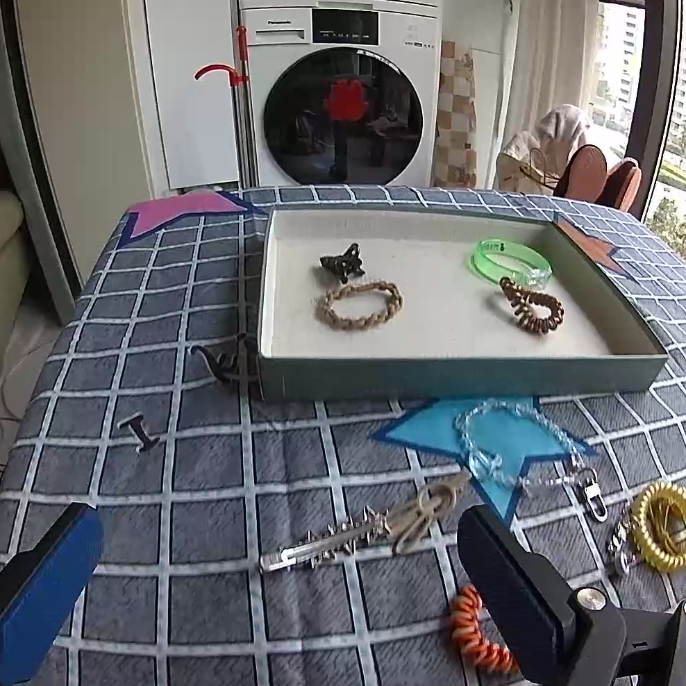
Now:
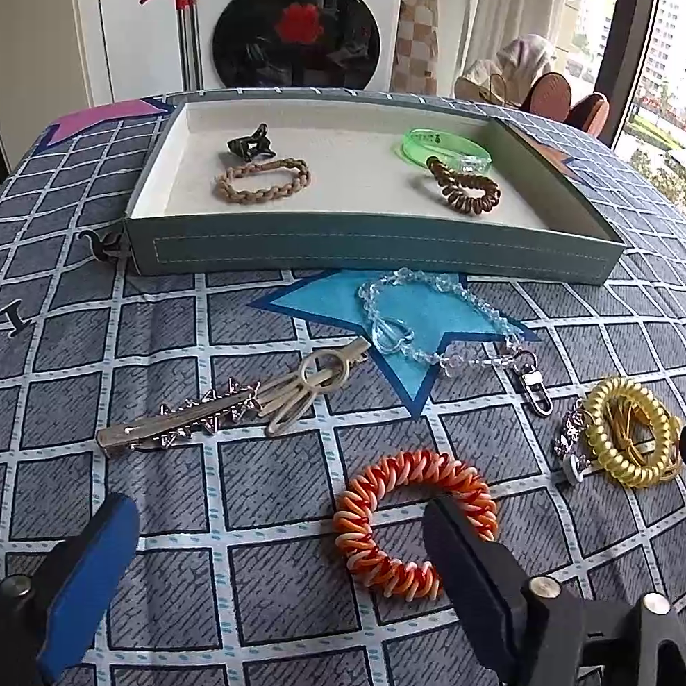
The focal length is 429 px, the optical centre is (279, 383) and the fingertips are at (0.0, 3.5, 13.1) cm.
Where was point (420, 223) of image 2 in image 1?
[507, 364]
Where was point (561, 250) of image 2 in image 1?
[615, 368]
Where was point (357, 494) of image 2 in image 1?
[468, 599]
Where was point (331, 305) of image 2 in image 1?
[435, 436]
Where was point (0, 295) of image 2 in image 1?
[118, 406]
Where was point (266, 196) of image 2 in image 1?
[367, 324]
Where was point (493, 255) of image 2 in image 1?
[560, 381]
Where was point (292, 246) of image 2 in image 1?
[399, 382]
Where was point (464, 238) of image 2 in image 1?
[540, 371]
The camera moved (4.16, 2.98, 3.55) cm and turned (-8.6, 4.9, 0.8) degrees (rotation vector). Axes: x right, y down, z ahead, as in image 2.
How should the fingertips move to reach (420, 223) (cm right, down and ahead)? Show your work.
Same point in image 1: (507, 364)
Lens distortion: too large to triangulate
Depth by eye: about 18.6 cm
Right of the camera: about 6.7 cm
Down from the camera: about -7.6 cm
Offset = (right, down, depth) - fingertips = (6.7, -7.6, 18.6) - (0.0, 3.5, 13.1) = (6.7, -11.1, 5.5) cm
Between the fingers? no
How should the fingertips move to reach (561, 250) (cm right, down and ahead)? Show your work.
Same point in image 1: (615, 368)
Lens distortion: too large to triangulate
Depth by eye: about 19.6 cm
Right of the camera: about 15.9 cm
Down from the camera: about -7.5 cm
Offset = (right, down, depth) - fingertips = (15.9, -7.5, 19.6) - (0.0, 3.5, 13.1) = (15.9, -11.0, 6.5) cm
Between the fingers? no
